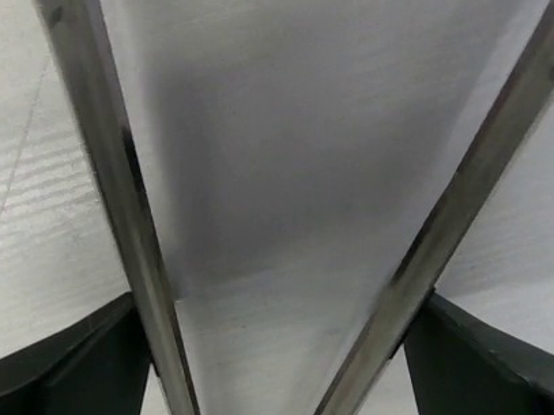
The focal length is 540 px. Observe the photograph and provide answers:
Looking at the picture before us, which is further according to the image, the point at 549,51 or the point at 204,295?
the point at 204,295

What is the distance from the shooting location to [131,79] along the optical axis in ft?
0.393

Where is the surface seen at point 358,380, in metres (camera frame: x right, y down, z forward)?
(0.026, 0.054, 0.167)

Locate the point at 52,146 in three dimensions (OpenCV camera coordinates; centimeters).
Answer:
(-5.4, -1.5, 12.8)

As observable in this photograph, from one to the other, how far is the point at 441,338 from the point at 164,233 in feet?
0.240

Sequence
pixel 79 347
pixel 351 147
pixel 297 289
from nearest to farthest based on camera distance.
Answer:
pixel 79 347 → pixel 351 147 → pixel 297 289

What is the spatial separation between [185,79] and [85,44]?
0.022 m

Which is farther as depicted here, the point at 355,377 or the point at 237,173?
the point at 355,377

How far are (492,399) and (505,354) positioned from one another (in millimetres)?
12

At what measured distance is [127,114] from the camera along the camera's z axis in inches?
4.88

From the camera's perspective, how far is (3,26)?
0.374 ft

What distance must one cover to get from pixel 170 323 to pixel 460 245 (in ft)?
0.272

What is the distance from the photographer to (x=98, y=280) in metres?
0.148

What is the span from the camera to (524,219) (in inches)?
5.42

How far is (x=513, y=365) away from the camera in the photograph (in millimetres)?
93

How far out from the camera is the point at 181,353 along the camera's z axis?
0.520 ft

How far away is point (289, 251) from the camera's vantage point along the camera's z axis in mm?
143

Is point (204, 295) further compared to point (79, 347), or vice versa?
point (204, 295)

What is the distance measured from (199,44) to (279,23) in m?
0.018

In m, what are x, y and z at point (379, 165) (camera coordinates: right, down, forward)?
(0.025, -0.010, 0.130)

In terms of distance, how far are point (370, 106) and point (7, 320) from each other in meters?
0.120

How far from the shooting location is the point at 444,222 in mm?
138

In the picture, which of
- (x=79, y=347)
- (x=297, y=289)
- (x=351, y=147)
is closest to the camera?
(x=79, y=347)
